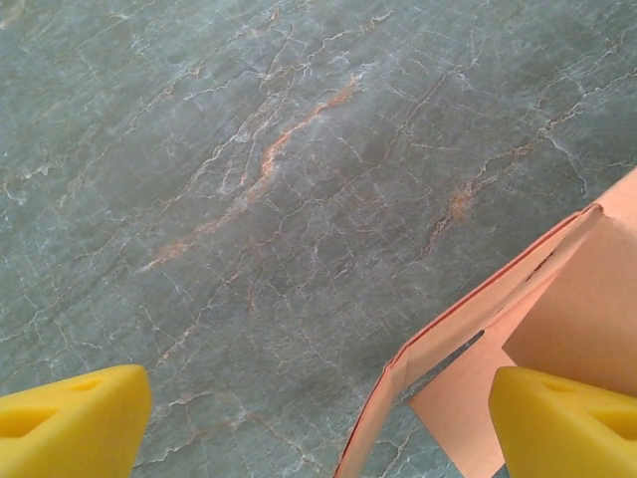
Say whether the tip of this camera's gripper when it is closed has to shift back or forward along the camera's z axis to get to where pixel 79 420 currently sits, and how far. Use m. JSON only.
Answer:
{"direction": "back", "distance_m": 0.025}

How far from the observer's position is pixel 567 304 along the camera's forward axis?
8.4 centimetres

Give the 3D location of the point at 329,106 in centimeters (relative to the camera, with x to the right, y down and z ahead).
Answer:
(1.0, -8.3, 24.4)

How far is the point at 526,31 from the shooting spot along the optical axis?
235mm

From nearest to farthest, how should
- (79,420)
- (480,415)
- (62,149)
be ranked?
(79,420) < (480,415) < (62,149)

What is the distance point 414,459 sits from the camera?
0.175 meters

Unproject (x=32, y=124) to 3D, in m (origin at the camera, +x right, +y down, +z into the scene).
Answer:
(-0.209, -0.085, 0.288)

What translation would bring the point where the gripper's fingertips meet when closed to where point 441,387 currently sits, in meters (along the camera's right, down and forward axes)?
(0.047, 0.022, 0.055)

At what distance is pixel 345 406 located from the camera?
0.188 m

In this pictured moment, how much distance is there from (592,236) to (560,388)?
1.22 inches

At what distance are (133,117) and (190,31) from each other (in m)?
0.078

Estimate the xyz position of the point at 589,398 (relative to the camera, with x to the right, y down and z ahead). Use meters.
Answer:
(0.052, 0.030, 0.073)

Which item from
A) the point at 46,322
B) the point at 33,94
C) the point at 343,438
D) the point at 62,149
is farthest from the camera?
the point at 33,94

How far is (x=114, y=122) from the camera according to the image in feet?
0.896

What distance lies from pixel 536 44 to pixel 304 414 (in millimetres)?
247

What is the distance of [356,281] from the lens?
206 millimetres

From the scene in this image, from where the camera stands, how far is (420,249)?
0.673 feet

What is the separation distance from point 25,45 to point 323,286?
32.3 cm

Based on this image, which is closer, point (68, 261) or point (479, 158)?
point (479, 158)

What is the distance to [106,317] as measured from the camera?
0.743 ft

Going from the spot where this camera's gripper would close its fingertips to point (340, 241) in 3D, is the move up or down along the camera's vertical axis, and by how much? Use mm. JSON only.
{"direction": "up", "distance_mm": 34}

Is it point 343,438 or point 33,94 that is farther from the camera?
point 33,94

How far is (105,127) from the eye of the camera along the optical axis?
27.3cm

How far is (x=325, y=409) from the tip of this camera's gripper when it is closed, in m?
0.107

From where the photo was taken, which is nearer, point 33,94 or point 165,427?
point 165,427

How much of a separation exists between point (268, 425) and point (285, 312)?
5.6 cm

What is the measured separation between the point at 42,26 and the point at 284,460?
37.7 cm
